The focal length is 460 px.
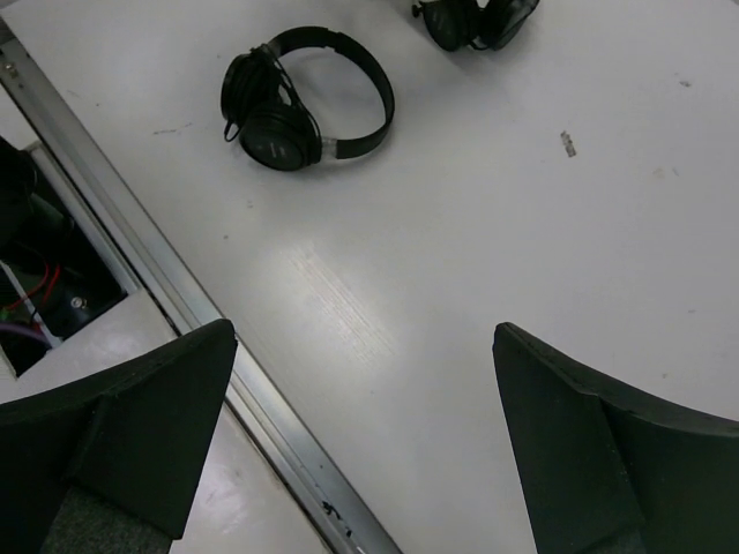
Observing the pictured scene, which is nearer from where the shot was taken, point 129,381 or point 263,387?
point 129,381

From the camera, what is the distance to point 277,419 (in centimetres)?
39.1

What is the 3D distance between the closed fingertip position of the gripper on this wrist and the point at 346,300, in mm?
276

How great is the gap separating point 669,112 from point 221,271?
509mm

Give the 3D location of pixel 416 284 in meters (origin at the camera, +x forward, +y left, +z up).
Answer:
(0.431, -0.035, -0.010)

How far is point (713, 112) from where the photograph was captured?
1.639ft

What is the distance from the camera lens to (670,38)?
1.739 ft

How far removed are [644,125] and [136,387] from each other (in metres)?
0.558

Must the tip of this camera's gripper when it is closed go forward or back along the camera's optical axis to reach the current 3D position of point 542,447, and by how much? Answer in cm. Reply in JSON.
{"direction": "back", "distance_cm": 4.4}

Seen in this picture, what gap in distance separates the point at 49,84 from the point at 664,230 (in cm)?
67.6

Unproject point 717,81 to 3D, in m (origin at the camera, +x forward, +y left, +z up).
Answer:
(0.513, -0.387, 0.220)

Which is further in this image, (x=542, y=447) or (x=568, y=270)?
(x=568, y=270)

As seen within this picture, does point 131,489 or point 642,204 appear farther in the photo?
point 642,204

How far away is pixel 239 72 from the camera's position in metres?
0.422

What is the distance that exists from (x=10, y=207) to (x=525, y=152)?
1.518 ft

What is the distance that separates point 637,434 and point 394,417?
1.127ft

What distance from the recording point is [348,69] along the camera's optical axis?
0.505 meters

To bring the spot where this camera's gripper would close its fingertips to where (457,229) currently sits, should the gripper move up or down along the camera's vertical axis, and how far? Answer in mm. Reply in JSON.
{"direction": "up", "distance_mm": 63}

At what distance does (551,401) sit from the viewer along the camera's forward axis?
0.328 feet

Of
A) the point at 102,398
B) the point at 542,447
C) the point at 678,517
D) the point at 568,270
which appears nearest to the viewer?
the point at 678,517

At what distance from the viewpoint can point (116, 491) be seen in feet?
0.275

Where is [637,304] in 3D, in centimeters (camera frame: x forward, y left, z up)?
(43.0, -24.7, -2.9)

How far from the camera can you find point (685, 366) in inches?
16.24

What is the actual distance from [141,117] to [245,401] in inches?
12.71

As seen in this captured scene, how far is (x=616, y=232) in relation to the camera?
452 mm

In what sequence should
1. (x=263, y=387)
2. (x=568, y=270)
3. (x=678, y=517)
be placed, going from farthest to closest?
(x=568, y=270)
(x=263, y=387)
(x=678, y=517)

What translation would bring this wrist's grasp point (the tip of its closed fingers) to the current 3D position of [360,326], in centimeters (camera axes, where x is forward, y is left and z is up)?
(26.8, 1.1, -2.9)
